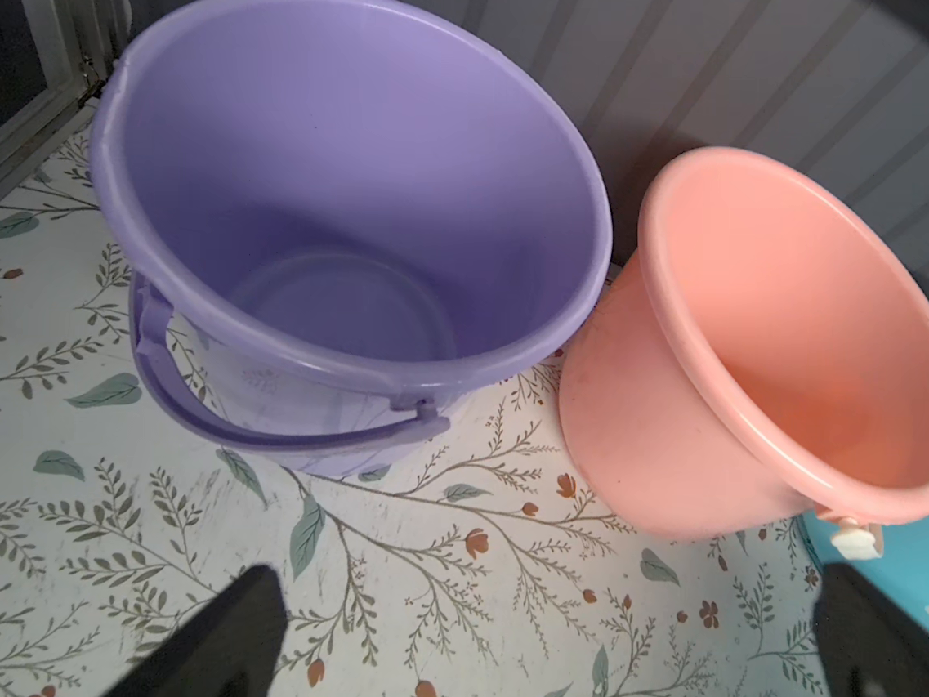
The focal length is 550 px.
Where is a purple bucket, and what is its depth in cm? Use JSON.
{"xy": [352, 192], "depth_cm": 35.9}
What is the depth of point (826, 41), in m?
0.373
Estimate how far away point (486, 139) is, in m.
0.321
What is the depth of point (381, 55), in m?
0.299
